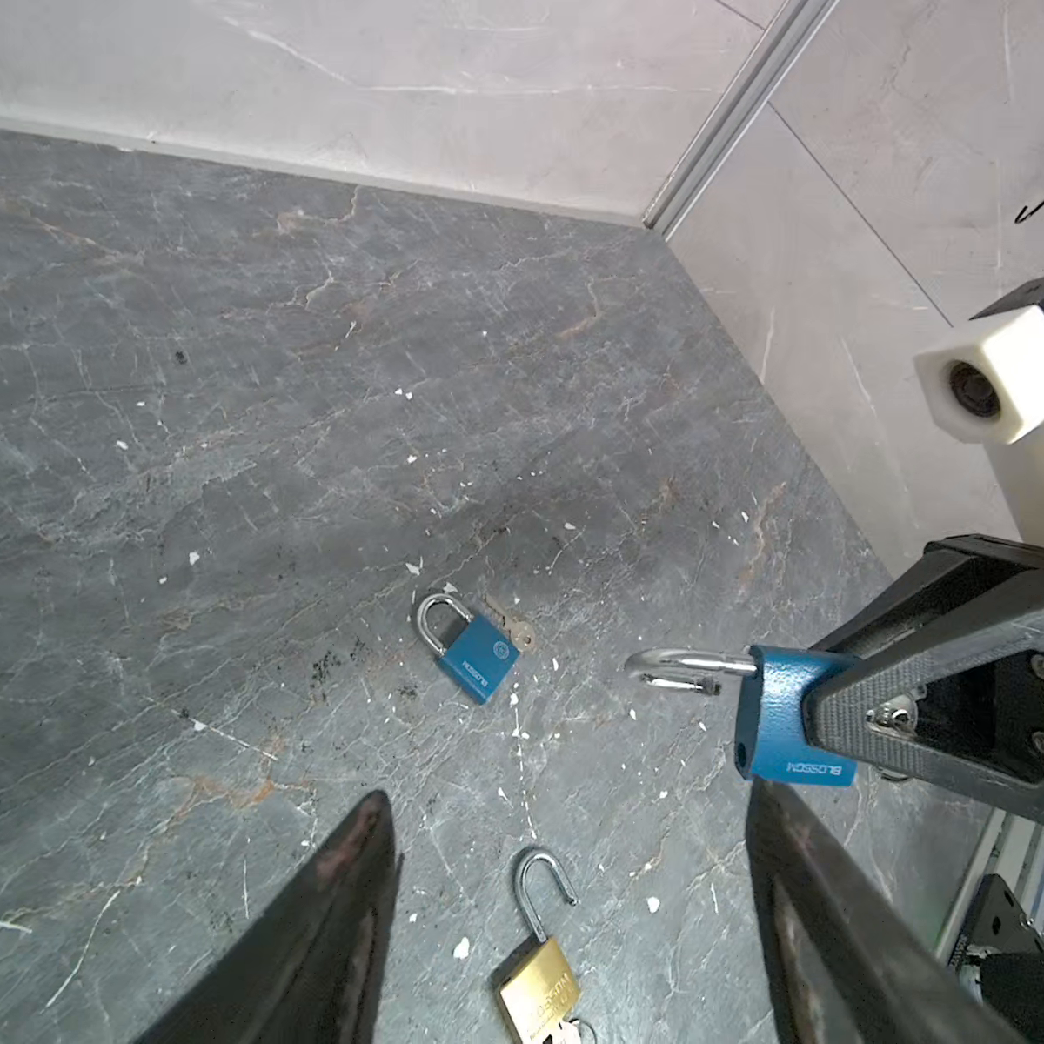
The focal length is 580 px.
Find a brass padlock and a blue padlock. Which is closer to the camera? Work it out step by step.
Brass padlock: at (541, 987), depth ~ 27.1 cm
Blue padlock: at (478, 658), depth ~ 33.0 cm
Depths: 27.1 < 33.0
Answer: brass padlock
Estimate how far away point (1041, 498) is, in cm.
18.4
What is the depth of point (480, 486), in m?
0.41
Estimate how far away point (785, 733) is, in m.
0.17
